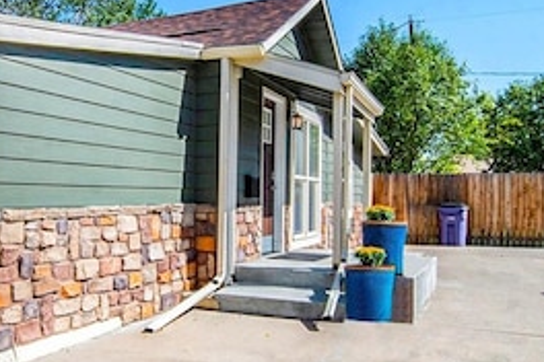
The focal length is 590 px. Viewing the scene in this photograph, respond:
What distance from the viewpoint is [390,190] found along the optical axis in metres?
15.7

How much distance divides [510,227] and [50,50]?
12767 millimetres

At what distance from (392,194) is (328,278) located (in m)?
9.16

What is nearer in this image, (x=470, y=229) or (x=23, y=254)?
(x=23, y=254)

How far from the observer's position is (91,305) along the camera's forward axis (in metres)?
5.24

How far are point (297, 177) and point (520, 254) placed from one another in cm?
588

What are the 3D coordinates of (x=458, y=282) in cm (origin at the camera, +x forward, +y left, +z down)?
(876, -263, 146)

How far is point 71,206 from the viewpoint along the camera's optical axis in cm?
508

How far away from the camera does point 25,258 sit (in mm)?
4578

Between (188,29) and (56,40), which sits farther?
(188,29)

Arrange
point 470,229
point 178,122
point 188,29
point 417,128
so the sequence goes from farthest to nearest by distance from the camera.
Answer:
1. point 417,128
2. point 470,229
3. point 188,29
4. point 178,122

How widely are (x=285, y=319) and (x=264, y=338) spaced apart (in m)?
0.74

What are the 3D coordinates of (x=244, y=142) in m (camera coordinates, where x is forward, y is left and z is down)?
(7.55, 0.39, -0.49)

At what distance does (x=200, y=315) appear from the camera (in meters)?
6.23

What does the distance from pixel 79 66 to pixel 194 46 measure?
1.66m

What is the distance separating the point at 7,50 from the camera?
14.7ft

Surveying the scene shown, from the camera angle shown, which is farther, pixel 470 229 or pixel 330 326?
pixel 470 229

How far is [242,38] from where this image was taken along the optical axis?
22.7ft

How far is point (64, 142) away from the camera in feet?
16.4

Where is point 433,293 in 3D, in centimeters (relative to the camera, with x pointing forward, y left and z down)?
(781, -204, 145)

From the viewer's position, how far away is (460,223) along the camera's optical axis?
14.7 meters

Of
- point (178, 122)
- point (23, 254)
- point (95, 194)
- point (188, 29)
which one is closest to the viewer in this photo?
point (23, 254)

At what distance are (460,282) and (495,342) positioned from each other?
3248 mm
